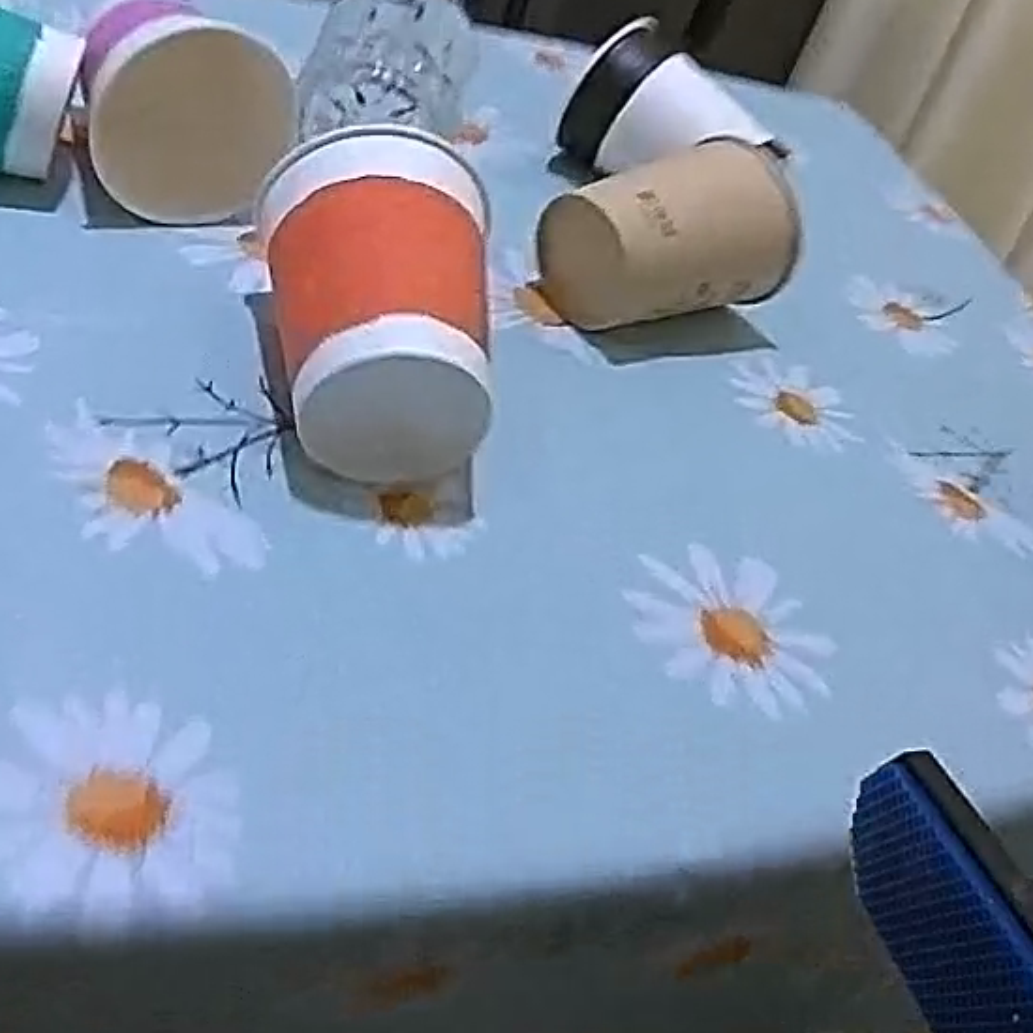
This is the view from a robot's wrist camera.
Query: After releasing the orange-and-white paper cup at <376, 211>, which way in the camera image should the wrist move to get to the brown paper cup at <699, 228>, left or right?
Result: right
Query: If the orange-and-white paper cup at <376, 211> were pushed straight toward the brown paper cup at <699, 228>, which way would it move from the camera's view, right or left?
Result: right
